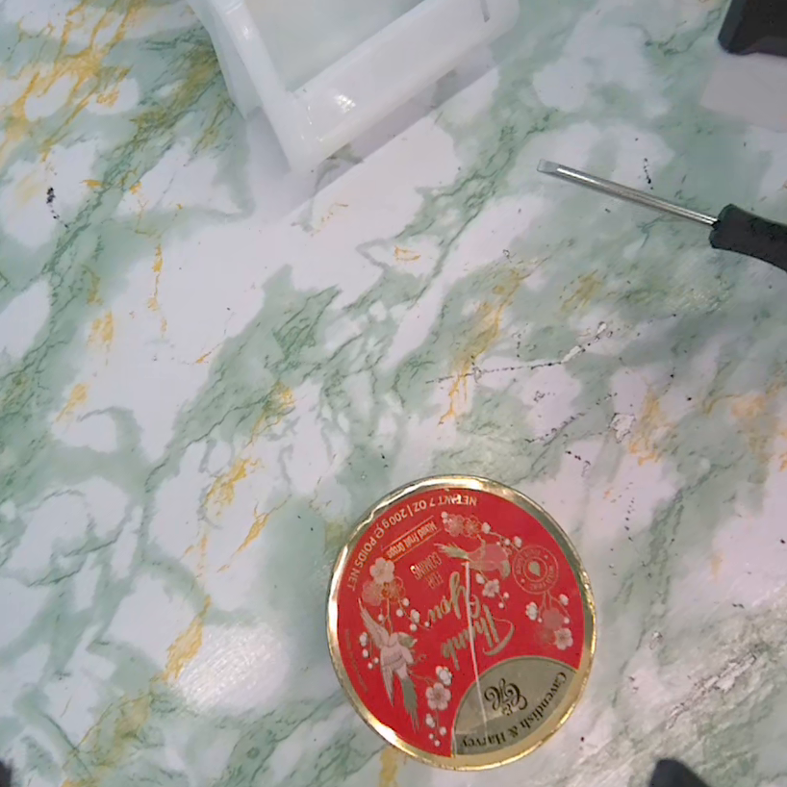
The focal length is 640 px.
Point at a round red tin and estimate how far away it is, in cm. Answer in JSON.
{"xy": [459, 621], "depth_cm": 23.9}
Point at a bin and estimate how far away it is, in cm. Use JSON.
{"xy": [390, 68], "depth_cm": 27.8}
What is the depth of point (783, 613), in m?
0.267
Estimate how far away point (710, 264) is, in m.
0.292
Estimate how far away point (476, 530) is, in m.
0.244
